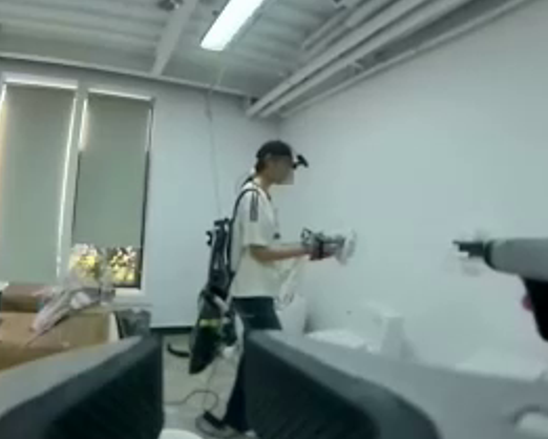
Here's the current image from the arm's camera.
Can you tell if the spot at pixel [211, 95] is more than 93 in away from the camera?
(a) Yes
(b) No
a
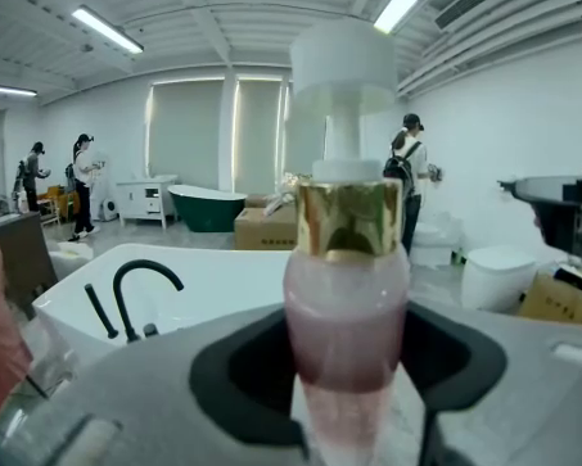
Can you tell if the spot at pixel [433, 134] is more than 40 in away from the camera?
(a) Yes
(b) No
a
